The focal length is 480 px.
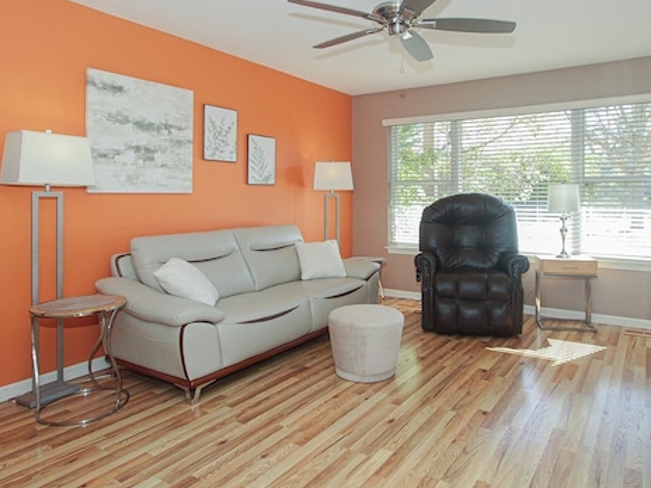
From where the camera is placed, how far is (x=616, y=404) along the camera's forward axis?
278 centimetres

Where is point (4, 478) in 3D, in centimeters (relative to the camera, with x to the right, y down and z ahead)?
(-141, 104, 224)

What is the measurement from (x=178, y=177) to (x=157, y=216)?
371mm

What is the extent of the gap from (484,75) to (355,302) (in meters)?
2.81

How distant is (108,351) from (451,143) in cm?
413

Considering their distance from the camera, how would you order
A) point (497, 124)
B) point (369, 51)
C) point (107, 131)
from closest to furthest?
point (107, 131)
point (369, 51)
point (497, 124)

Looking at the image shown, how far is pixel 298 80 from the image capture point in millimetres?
5236

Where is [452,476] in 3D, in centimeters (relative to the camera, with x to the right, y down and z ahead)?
(57, 104, 214)

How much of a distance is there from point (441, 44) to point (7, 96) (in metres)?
3.17

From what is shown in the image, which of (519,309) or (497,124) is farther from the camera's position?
(497,124)

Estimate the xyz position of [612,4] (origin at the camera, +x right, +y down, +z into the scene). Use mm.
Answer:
(1958, -1632, 3118)

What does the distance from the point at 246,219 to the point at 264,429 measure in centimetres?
248

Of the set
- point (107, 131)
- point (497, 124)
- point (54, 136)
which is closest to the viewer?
point (54, 136)

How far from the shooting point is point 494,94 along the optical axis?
5093 mm

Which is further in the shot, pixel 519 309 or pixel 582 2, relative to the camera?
pixel 519 309

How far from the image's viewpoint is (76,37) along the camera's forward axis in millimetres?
3332

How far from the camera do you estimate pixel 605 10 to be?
3.21 m

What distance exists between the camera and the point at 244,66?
458cm

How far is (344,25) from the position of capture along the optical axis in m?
3.61

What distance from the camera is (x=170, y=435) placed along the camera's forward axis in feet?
8.54

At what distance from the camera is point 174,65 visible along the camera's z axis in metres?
3.96

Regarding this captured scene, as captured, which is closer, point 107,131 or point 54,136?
point 54,136

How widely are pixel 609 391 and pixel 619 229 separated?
2.17m
